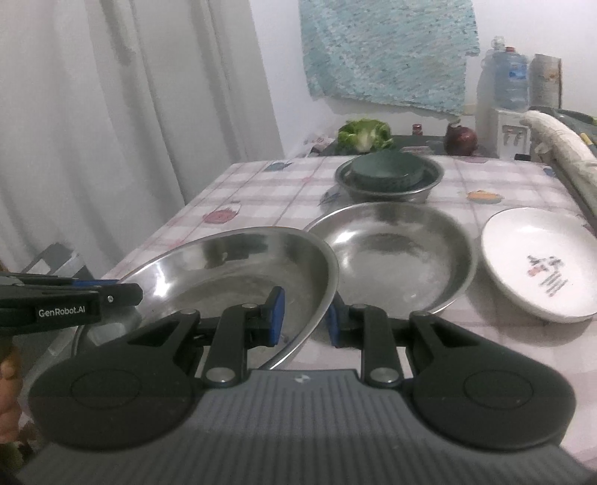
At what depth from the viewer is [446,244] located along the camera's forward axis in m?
0.284

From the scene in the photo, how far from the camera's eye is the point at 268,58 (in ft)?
5.211

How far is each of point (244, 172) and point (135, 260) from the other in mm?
344

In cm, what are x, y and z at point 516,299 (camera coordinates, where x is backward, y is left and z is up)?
(-18.7, -18.9, -6.2)

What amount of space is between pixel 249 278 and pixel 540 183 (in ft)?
1.745

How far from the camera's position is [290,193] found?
0.514 metres

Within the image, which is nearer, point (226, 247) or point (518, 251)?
point (226, 247)

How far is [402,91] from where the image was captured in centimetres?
180.8

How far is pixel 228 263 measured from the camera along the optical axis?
0.212 m

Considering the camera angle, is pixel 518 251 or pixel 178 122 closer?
pixel 518 251

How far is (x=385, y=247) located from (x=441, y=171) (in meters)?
0.165

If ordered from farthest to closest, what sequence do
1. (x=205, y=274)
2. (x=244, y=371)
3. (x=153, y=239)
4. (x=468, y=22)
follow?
1. (x=468, y=22)
2. (x=153, y=239)
3. (x=205, y=274)
4. (x=244, y=371)

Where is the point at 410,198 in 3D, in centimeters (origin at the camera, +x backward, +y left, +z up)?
(-35.6, -14.6, 4.1)

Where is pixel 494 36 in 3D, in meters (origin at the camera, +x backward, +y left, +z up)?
(-1.233, -1.336, 1.338)

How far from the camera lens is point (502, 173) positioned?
43.6 centimetres

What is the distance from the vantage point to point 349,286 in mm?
288

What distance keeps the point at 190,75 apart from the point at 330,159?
4.242 ft

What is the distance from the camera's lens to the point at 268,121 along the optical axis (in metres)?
1.785

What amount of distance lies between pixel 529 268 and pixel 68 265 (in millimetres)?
1064

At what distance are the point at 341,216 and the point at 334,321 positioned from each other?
0.866 feet

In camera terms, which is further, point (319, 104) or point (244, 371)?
point (319, 104)

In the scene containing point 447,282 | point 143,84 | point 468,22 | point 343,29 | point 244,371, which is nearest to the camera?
point 244,371

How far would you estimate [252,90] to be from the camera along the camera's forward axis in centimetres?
168.5
